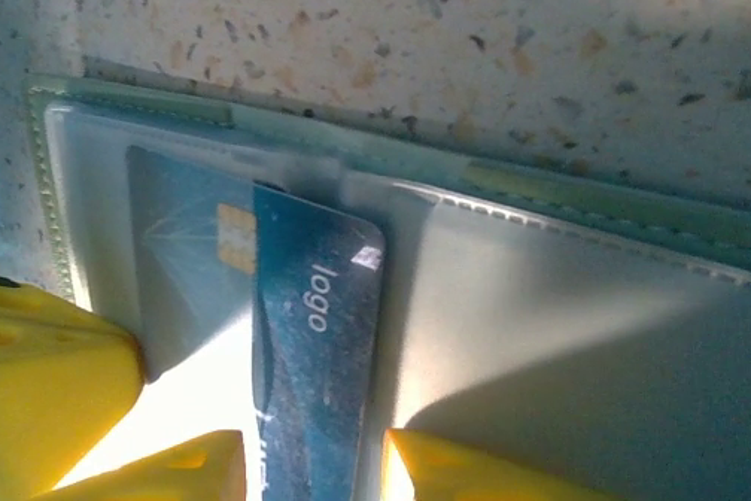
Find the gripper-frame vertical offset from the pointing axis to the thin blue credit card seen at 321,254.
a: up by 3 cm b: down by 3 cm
a: up by 3 cm
